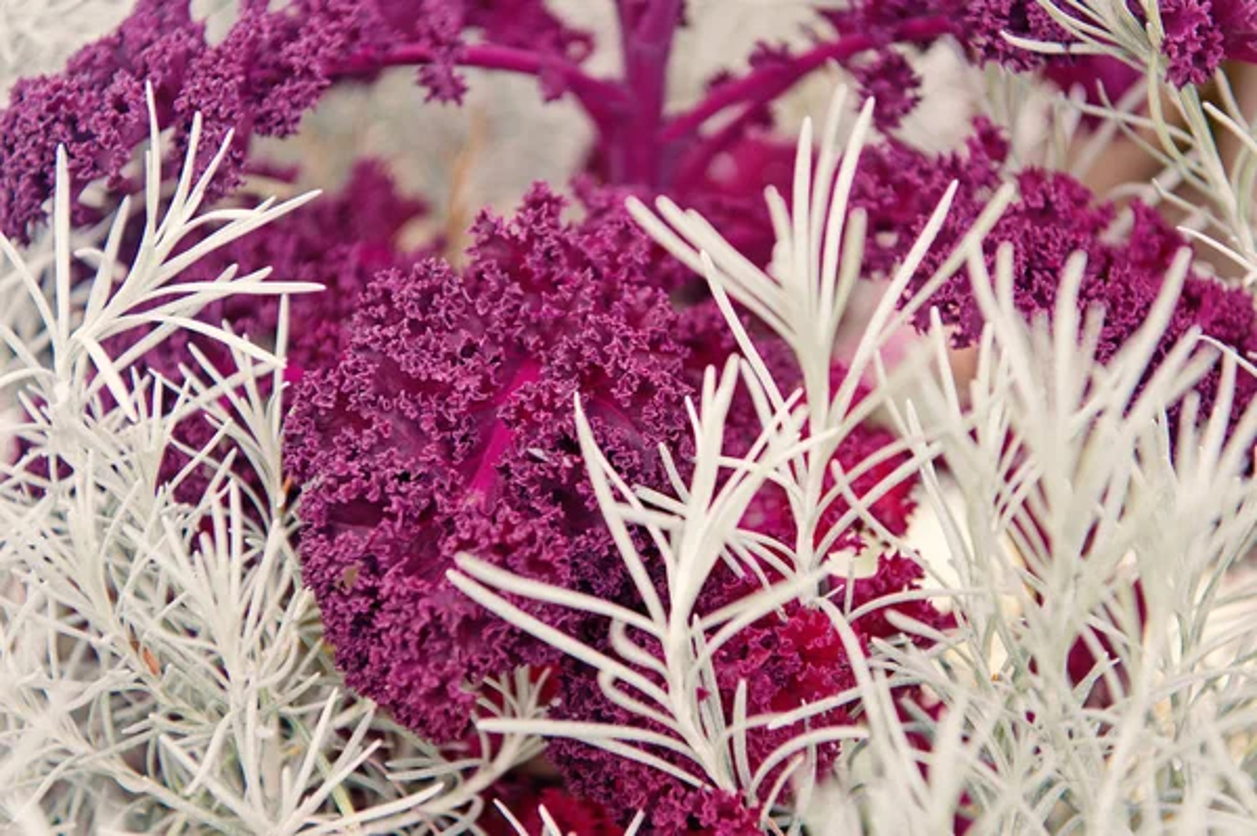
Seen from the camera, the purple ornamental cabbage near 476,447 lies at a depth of 45 cm.
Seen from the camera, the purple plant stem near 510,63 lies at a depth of 57 cm.
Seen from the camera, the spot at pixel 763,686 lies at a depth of 42 cm.
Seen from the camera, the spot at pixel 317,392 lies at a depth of 44 cm.
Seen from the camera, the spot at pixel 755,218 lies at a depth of 56 cm.
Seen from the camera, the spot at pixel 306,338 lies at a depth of 50 cm.
